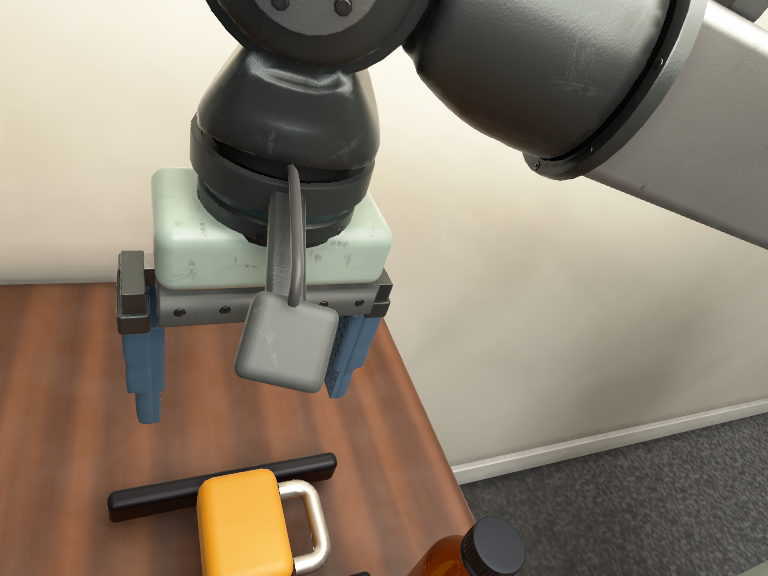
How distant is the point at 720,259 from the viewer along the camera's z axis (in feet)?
3.045

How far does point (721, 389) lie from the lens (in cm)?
150.6

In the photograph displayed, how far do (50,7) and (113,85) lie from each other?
61mm

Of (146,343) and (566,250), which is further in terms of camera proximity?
(566,250)

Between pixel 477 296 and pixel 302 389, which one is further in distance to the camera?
pixel 477 296

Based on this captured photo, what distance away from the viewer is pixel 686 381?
53.04 inches

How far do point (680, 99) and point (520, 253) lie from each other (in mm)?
567

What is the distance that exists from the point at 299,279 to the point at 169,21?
34.2 centimetres

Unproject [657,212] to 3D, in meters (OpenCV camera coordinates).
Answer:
(0.410, -0.113, 0.757)

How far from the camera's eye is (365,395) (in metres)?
0.492

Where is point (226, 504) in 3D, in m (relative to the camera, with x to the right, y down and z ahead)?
(-0.100, 0.138, 0.321)

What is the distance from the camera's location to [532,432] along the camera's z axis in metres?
1.230

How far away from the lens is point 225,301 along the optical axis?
0.209 metres

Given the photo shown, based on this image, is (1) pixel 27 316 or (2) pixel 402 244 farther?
(2) pixel 402 244

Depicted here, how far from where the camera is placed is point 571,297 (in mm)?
846

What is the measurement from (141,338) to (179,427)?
225 millimetres

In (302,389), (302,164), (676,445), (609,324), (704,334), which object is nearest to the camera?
(302,389)

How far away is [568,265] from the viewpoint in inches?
30.57

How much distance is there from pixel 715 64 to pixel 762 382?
6.100 feet

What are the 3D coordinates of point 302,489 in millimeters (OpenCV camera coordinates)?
(-58, 145, 362)

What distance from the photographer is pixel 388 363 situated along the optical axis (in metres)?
0.530

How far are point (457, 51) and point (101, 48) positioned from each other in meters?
0.345

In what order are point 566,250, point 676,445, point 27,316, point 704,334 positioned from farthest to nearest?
point 676,445 → point 704,334 → point 566,250 → point 27,316
